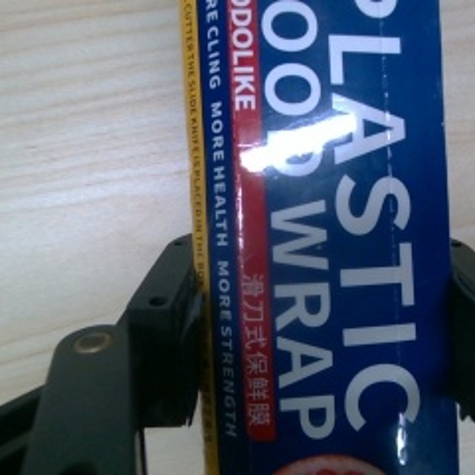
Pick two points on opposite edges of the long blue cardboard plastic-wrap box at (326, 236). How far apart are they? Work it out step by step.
True size: about 4.5 cm
Edge pixels: (194, 242), (445, 231)
Apparent size = sqrt((445 - 194)^2 + (242 - 231)^2) = 251 px
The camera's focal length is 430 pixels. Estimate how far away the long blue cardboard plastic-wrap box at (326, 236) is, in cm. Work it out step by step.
Depth = focal length * true size / apparent size = 430 * 4.5 / 251 = 7.7 cm
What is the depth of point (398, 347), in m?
0.075
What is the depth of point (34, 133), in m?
0.132
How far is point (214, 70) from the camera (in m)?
0.076
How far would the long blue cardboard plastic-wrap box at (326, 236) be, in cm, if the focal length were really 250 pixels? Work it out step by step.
Depth = focal length * true size / apparent size = 250 * 4.5 / 251 = 4.5 cm
